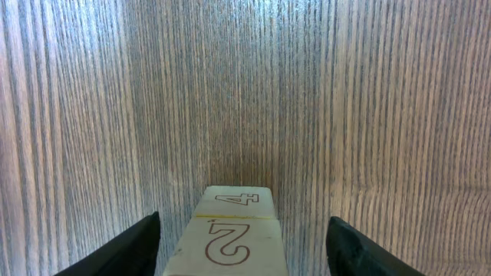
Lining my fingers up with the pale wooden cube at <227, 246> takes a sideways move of 0.004 m to the left.
